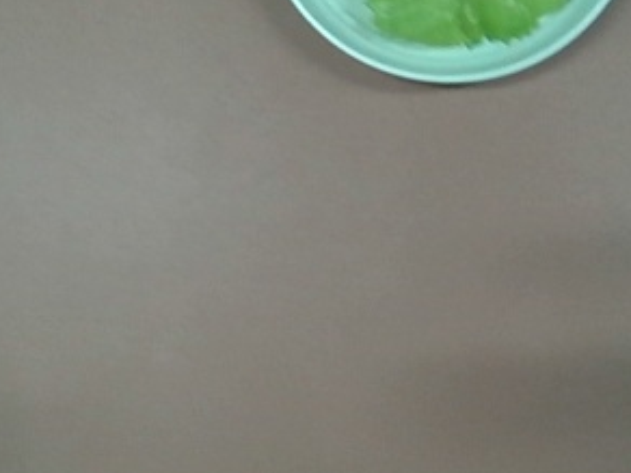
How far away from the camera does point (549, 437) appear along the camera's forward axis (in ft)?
1.501

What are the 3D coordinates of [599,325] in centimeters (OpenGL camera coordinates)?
(15.6, -4.9, -45.3)

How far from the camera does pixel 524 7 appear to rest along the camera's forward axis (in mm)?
430

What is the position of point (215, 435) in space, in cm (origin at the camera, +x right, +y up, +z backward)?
(-5.6, -11.1, -47.1)

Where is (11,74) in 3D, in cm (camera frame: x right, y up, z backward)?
(-16.8, 9.0, -47.0)

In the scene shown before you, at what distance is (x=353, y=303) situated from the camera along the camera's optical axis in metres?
0.462

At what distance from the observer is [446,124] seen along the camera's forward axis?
454mm

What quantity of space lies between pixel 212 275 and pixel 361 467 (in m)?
0.135

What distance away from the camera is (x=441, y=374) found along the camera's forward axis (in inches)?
18.12

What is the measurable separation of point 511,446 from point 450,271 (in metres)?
0.103

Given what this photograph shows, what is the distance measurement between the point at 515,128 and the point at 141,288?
22.4 cm

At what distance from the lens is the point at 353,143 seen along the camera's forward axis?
458mm

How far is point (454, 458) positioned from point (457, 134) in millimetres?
179

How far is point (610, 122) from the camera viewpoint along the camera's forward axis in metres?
0.447

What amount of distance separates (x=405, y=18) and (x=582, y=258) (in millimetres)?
161

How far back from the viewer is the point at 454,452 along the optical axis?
46.1 centimetres

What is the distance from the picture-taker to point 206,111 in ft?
1.520

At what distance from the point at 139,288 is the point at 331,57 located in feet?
0.545
